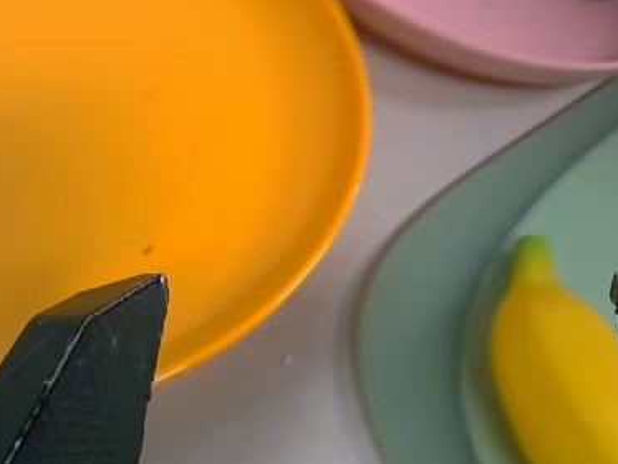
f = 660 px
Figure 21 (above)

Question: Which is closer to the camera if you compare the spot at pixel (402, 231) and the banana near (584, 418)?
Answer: It's the banana near (584, 418).

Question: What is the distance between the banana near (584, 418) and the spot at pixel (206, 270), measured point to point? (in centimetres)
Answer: I get 9.4 cm.

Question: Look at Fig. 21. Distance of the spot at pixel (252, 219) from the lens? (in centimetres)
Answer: The spot at pixel (252, 219) sits about 17.2 cm away.

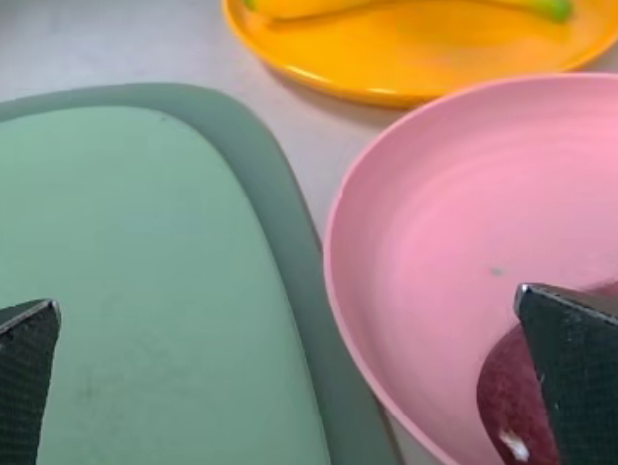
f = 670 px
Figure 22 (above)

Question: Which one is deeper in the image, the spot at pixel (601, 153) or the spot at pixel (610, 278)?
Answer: The spot at pixel (601, 153), it's more distant.

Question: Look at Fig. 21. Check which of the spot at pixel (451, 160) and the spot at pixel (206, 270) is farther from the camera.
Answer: The spot at pixel (451, 160) lies farther out.

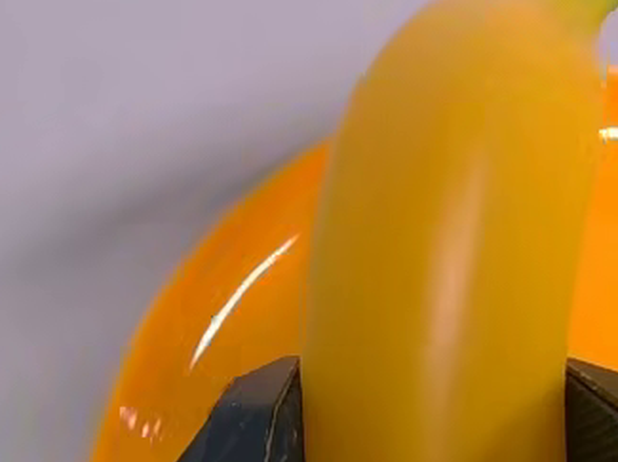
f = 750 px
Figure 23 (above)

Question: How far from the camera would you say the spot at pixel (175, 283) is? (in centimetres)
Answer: About 16.4 cm from the camera.

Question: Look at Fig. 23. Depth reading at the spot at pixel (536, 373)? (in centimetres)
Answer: 8.6 cm, roughly.

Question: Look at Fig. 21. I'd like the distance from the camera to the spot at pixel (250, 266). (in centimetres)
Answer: Approximately 16.4 cm.

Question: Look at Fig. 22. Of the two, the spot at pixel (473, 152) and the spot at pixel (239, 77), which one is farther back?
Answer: I'd go with the spot at pixel (239, 77).

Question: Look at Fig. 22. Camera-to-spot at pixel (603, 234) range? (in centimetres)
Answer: Approximately 26.5 cm.

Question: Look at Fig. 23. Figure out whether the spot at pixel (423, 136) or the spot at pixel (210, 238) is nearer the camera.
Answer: The spot at pixel (423, 136) sits closer.

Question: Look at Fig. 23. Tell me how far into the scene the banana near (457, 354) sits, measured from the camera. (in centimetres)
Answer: 8.3 cm or so.

